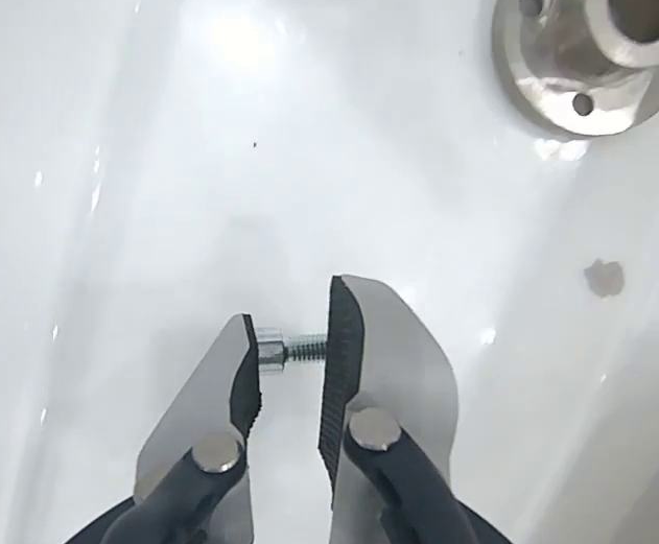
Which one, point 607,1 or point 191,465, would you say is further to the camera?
point 607,1

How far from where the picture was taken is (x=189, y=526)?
0.071 metres

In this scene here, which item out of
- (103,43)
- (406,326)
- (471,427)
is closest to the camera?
(406,326)

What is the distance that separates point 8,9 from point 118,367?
0.109m

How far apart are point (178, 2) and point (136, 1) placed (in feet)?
0.039

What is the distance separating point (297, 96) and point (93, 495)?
0.474ft

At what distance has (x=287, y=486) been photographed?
16.6 centimetres

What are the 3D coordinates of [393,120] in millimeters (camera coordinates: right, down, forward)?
(19, -45, 153)

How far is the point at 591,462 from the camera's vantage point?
0.166 metres

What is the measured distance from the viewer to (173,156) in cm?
14.9

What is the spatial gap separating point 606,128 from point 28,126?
169 millimetres

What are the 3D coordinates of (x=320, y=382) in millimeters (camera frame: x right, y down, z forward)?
(-4, 37, 162)

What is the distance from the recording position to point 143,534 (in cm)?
6.8

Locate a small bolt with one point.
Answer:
(286, 349)

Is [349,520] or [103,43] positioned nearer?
[349,520]

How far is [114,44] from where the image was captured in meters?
0.142

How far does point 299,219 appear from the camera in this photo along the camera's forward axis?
0.155 m

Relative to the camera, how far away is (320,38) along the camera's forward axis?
0.148 m

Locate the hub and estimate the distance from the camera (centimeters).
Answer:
[596,42], 12.4 centimeters
